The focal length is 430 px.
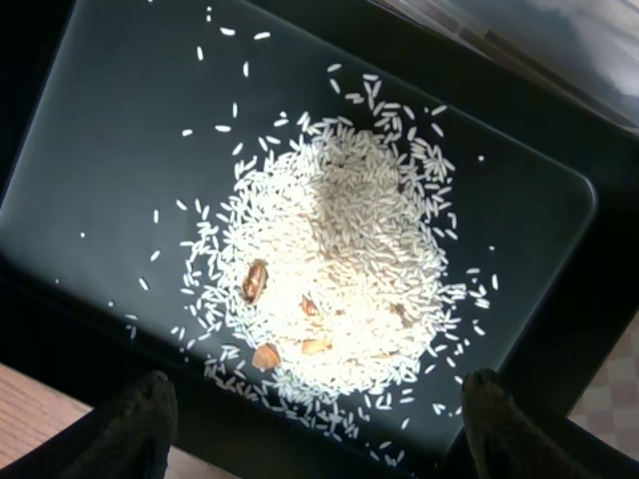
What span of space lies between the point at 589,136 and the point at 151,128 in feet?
0.597

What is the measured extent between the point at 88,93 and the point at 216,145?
0.063m

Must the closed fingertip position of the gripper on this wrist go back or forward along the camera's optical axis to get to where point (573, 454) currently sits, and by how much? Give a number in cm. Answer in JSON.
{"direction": "back", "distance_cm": 3.4}

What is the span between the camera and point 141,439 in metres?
0.080

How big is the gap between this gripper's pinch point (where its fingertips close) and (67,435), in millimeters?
48

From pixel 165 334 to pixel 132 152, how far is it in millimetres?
89

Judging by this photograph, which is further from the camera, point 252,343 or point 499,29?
point 252,343

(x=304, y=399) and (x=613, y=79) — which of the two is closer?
(x=613, y=79)

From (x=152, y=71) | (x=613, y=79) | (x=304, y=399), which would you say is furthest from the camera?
(x=304, y=399)

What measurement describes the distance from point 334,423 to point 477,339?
0.081 metres

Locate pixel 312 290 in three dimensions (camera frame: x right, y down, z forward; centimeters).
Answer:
(-0.4, 2.4, 19.9)

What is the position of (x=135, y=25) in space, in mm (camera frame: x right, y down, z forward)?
(-82, -95, 189)

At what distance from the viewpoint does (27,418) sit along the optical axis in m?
0.226

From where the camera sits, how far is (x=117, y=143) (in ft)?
0.647

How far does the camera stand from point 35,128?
7.79 inches

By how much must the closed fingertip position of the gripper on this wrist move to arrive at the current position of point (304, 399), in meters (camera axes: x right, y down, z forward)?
(-0.006, 0.045, 0.118)

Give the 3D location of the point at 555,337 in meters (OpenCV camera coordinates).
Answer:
(0.104, 0.043, 0.190)

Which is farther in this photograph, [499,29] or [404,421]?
[404,421]

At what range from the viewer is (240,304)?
20.6 cm

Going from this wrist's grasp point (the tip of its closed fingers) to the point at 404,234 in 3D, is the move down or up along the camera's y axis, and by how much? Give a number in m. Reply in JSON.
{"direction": "up", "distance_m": 0.036}

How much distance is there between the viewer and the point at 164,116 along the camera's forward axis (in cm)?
19.4

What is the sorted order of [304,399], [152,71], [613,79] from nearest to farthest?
[613,79]
[152,71]
[304,399]

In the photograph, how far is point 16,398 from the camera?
0.224 meters

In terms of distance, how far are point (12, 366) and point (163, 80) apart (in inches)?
5.33

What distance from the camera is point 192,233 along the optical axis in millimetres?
202

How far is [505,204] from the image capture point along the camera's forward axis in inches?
7.70

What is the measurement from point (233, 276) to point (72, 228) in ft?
0.266
